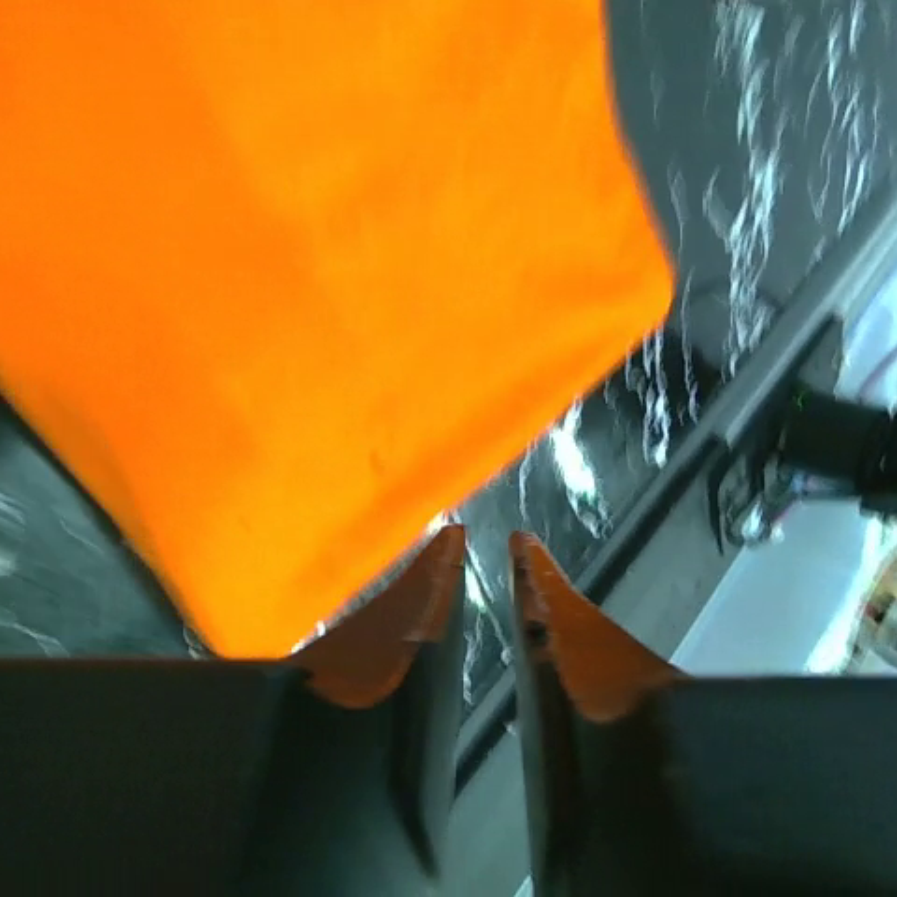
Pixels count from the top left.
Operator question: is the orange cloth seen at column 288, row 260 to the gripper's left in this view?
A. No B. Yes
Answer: B
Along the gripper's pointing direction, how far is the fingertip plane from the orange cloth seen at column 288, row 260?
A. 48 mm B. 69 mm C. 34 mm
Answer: B
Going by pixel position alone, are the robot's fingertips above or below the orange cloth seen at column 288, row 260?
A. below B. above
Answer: A
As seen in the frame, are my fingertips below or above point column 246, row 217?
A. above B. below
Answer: B
